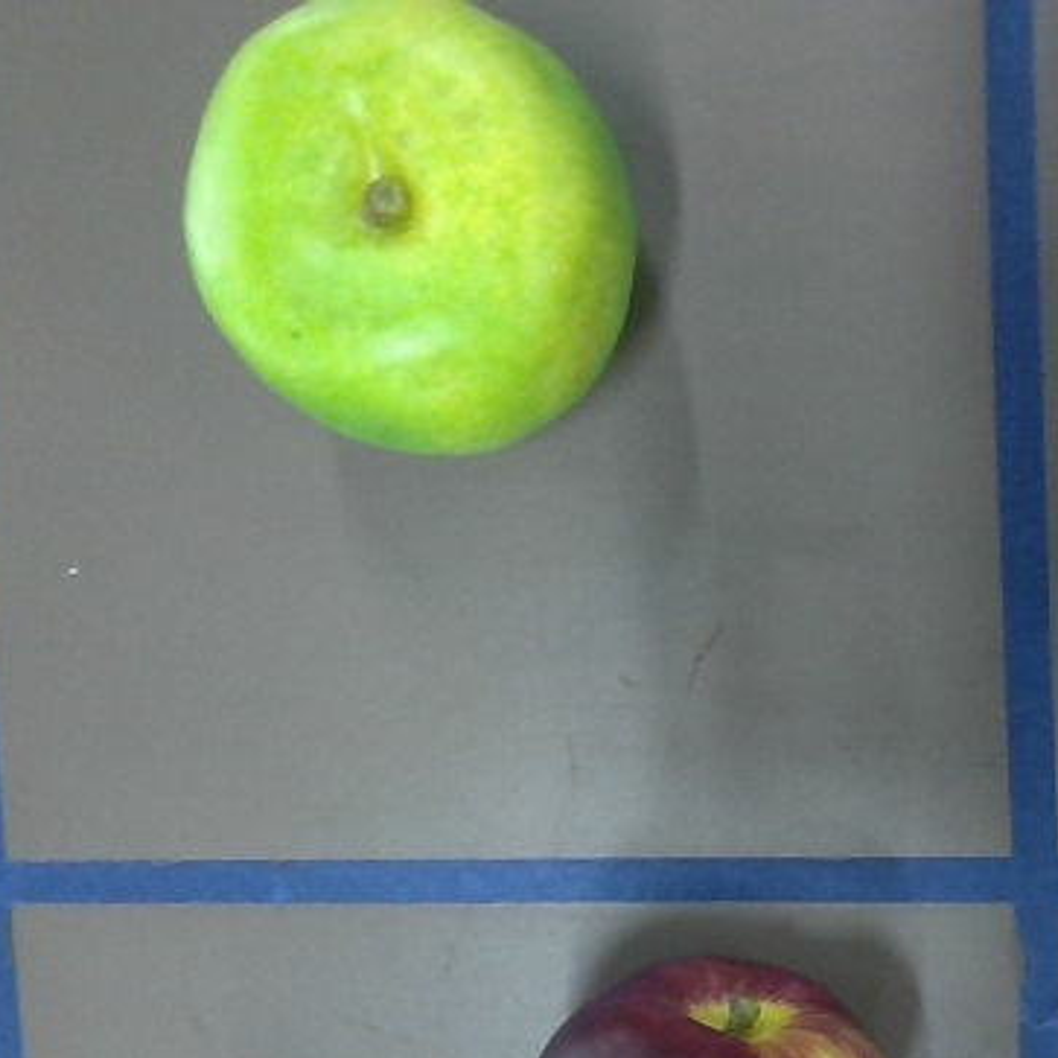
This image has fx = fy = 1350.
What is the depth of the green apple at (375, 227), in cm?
23.5
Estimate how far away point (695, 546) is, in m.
0.29
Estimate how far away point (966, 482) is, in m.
0.29
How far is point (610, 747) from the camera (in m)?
0.30
